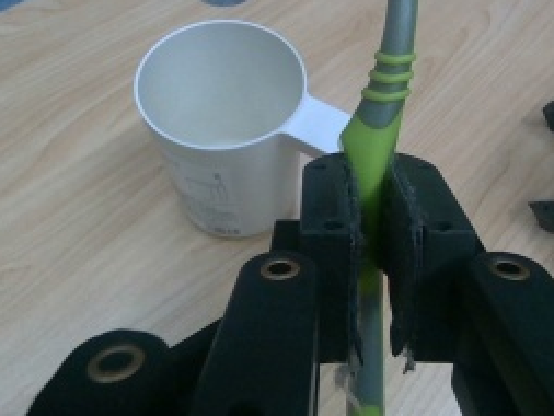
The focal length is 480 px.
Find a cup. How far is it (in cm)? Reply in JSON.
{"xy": [233, 114], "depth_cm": 27.4}
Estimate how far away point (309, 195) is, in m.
0.091
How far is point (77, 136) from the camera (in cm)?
30.1
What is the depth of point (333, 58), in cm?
35.6
